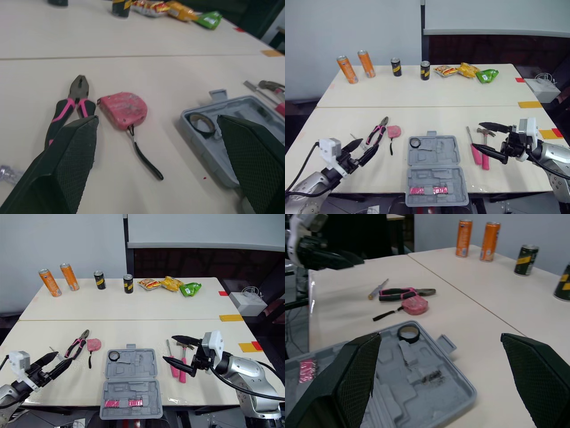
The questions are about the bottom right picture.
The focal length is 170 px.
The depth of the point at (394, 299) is 45.3 cm.
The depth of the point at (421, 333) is 33.8 cm.
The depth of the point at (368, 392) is 8.3 cm.
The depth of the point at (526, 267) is 57.9 cm.
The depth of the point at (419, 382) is 25.6 cm.
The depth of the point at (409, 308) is 40.8 cm.
